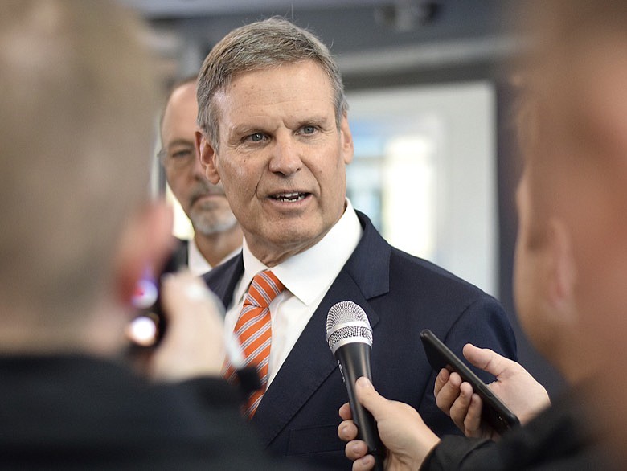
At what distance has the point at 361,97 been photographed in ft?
27.4

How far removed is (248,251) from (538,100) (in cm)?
162

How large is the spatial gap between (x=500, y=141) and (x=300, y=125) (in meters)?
5.56

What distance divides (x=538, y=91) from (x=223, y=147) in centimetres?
163

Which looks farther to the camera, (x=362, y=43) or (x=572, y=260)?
(x=362, y=43)

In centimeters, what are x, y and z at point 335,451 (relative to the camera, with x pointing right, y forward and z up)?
(5, 212, -51)

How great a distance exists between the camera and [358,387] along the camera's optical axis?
1723 millimetres

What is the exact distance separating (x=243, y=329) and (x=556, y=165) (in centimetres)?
146

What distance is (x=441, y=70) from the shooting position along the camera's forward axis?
322 inches

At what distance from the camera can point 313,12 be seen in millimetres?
7867

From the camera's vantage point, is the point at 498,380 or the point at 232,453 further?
the point at 498,380

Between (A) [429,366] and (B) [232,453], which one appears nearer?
(B) [232,453]

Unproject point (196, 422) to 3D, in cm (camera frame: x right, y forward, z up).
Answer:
(-12, 91, -19)

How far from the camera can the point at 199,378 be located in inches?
41.9

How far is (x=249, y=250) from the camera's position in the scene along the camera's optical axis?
8.64ft

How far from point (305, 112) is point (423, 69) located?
594 centimetres

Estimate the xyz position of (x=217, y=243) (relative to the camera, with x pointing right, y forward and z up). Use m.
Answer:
(-0.38, 3.60, -0.03)

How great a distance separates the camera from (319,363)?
223cm

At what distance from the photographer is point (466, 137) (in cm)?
820

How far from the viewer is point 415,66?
26.9 ft

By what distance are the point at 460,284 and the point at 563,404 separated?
1.21 metres

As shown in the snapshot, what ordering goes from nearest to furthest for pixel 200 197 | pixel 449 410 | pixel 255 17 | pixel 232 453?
pixel 232 453
pixel 449 410
pixel 200 197
pixel 255 17

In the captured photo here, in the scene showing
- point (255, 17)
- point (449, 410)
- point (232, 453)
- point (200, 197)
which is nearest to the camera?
point (232, 453)
